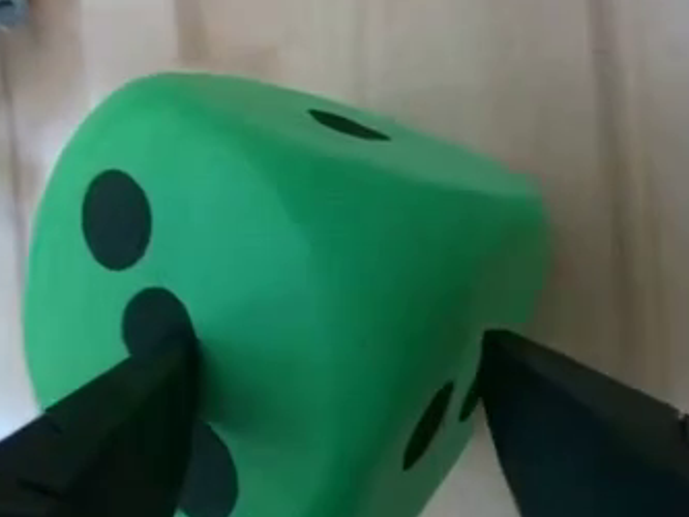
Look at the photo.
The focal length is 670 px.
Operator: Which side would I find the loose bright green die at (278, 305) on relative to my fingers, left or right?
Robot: Left.
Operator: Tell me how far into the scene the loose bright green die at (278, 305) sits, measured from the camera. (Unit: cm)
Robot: Approximately 8 cm.
